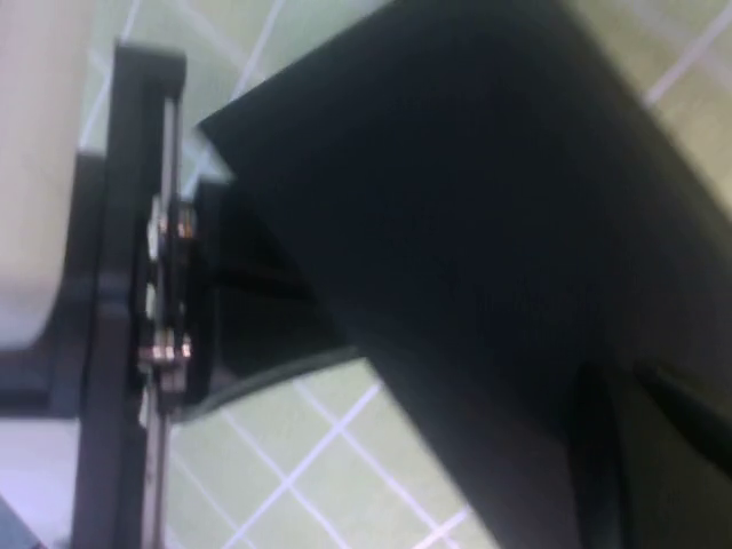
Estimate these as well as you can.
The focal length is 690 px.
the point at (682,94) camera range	17 centimetres.
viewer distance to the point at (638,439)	9 centimetres.
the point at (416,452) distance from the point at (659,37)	14 centimetres.
